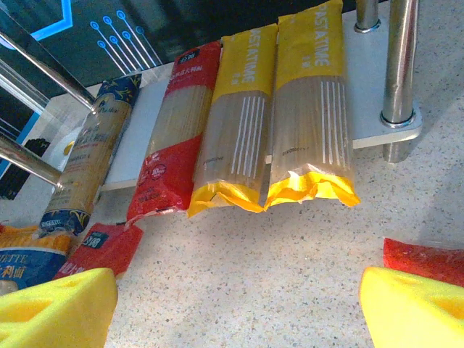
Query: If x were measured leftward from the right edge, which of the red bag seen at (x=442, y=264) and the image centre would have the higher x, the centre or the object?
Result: the centre
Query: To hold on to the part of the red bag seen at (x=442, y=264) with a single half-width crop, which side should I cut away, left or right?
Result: left
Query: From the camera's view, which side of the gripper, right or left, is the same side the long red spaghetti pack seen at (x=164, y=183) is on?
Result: left
